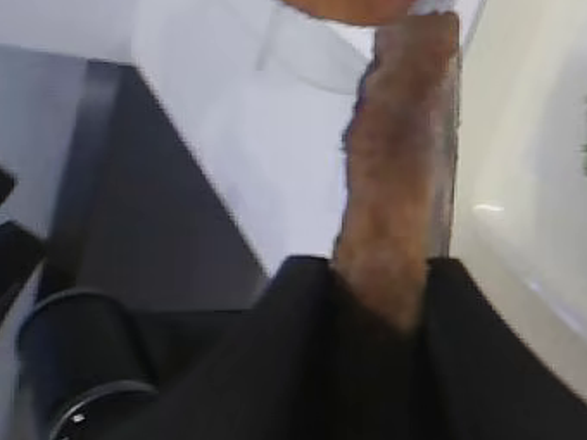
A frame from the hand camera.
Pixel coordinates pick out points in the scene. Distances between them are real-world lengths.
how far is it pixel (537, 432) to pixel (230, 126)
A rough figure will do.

It comes to 54 cm.

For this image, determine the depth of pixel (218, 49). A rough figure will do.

About 63 cm.

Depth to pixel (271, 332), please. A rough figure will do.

Looks like 10 cm.

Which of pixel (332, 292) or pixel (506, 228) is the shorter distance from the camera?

That's pixel (332, 292).

